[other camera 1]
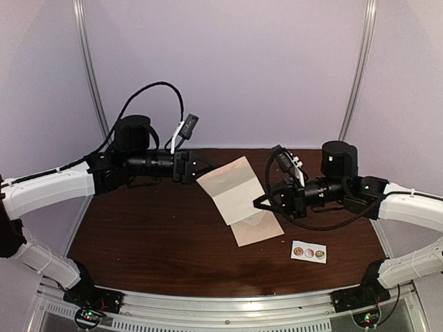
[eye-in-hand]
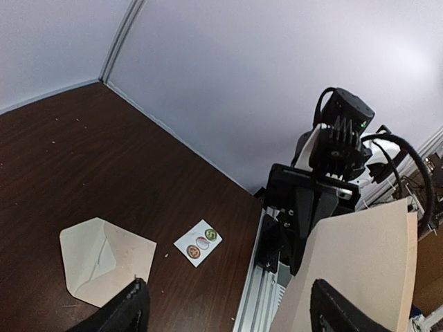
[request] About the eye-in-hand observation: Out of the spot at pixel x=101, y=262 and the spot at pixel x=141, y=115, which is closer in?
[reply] the spot at pixel x=101, y=262
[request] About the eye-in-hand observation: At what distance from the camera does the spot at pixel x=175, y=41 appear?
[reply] approx. 63 cm
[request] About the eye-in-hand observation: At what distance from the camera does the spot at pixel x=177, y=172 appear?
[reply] approx. 62 cm
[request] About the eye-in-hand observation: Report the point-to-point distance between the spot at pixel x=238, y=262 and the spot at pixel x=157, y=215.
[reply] approx. 21 cm
